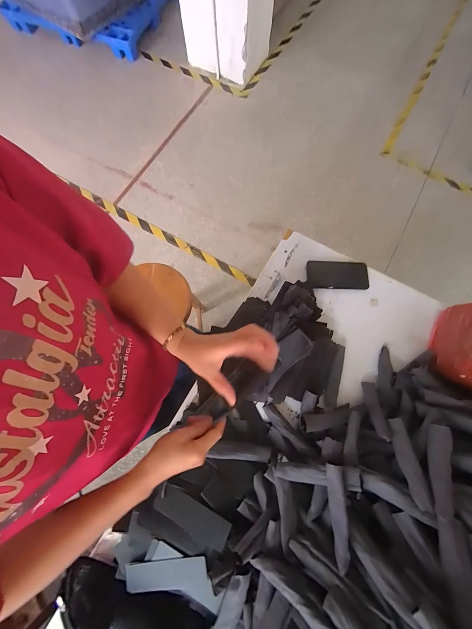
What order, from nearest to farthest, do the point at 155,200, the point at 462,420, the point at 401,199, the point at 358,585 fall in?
the point at 358,585 < the point at 462,420 < the point at 155,200 < the point at 401,199

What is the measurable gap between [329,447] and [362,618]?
0.735ft

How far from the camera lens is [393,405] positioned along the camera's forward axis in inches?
21.47

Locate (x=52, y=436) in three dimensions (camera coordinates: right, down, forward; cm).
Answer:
(-17.5, 11.7, 23.2)

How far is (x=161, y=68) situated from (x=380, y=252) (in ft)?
7.905

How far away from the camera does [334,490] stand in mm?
422

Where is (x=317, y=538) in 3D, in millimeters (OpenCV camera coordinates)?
(144, 396, 430)

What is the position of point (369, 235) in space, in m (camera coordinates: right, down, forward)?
(1.095, -0.644, 1.988)

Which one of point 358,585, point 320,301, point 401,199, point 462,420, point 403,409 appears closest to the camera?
point 358,585

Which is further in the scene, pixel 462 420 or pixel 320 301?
pixel 320 301

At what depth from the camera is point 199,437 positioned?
0.387m

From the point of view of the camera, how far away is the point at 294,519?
467 millimetres

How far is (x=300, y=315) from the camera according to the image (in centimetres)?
56.0

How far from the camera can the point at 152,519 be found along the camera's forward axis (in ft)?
1.575

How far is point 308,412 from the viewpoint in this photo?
549 mm

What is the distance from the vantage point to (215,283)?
1510 millimetres

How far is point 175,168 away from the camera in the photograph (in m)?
1.806

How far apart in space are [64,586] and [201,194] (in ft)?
6.244

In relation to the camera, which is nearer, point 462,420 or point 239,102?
point 462,420

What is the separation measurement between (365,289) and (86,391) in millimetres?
665

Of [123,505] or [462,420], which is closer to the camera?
[123,505]

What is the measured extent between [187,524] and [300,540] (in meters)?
0.210

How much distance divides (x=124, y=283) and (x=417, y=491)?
583 millimetres
